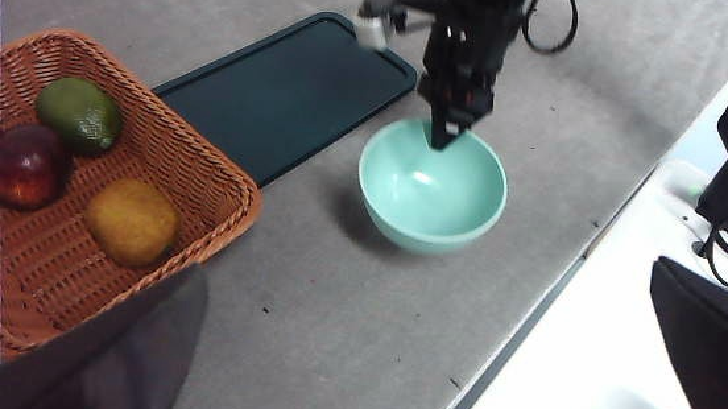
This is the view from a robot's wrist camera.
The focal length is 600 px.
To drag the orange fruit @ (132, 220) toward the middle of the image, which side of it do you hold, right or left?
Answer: right
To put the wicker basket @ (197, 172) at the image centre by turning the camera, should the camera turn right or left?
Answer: left
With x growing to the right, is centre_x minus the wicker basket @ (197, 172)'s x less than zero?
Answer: no
